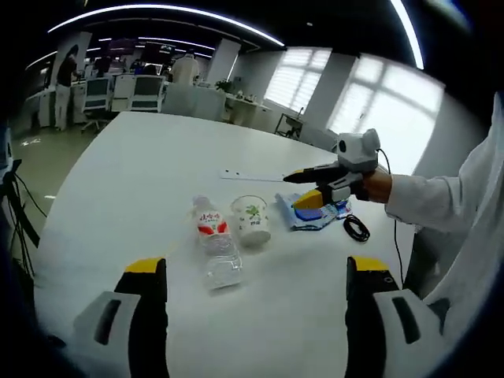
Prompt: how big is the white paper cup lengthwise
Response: It measures roughly 98 mm.

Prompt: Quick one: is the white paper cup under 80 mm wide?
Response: yes

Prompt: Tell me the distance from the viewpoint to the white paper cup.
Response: That's 305 mm.

